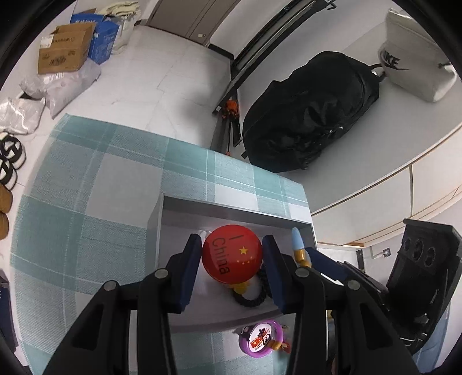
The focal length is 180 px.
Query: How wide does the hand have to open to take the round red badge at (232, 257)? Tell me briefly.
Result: Approximately 43 mm.
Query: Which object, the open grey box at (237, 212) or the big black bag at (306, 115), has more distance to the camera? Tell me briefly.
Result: The big black bag is deeper.
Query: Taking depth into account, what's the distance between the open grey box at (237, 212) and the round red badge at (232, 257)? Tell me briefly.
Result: Roughly 51 mm.
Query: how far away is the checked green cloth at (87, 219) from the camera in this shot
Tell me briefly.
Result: It's roughly 124 mm from the lens.
